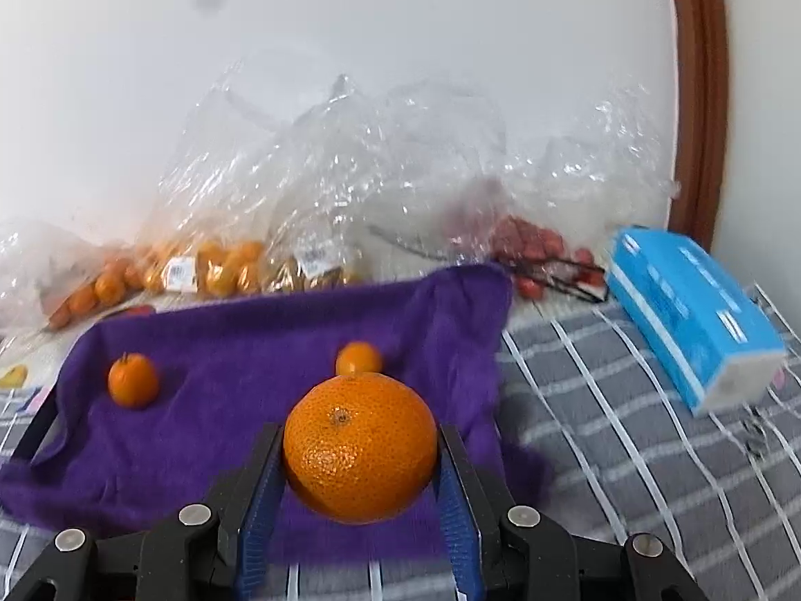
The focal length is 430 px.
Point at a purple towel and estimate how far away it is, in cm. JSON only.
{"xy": [234, 366], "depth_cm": 33.4}
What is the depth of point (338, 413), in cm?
10.4
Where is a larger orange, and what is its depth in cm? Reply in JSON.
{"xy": [360, 434], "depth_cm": 9.9}
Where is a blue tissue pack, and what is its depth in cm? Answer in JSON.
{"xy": [714, 340], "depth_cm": 19.4}
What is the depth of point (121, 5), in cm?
34.1
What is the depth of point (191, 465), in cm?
25.6
